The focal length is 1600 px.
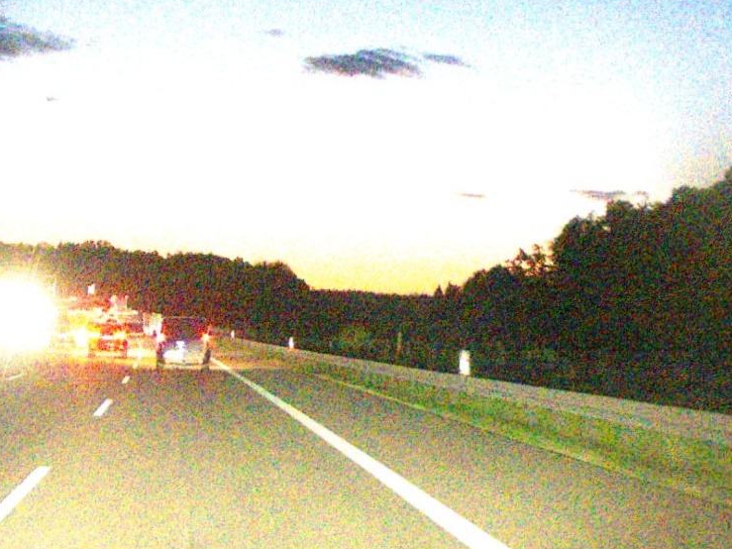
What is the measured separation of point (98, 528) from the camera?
12516 millimetres

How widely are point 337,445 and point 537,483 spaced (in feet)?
18.8

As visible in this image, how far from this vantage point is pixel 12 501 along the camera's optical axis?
14.1m

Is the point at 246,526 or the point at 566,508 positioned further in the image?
the point at 566,508

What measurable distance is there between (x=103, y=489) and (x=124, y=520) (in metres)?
2.66

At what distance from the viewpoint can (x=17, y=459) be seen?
1883 centimetres

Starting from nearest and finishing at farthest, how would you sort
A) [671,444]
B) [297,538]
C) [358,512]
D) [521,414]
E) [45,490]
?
[297,538], [358,512], [45,490], [671,444], [521,414]

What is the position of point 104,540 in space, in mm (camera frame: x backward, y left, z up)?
(-11701, 1940, -1883)

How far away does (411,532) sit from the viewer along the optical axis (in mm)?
12813

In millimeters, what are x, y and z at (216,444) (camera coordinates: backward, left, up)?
(-22457, 2119, -2286)

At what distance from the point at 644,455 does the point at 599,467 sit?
1987mm

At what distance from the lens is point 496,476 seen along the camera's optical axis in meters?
18.2

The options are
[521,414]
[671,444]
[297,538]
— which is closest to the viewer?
[297,538]

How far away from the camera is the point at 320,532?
12.6 metres

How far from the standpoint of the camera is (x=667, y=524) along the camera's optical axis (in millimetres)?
13848

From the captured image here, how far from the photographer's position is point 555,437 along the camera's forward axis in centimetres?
2450

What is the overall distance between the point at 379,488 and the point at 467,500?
1.35 metres

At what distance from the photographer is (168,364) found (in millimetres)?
56726

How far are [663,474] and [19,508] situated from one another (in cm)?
802

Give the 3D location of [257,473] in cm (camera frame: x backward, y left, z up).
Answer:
(-1788, 122, -213)

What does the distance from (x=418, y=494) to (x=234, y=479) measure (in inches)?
88.0

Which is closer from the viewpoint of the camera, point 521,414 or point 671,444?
point 671,444

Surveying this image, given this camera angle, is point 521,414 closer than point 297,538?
No
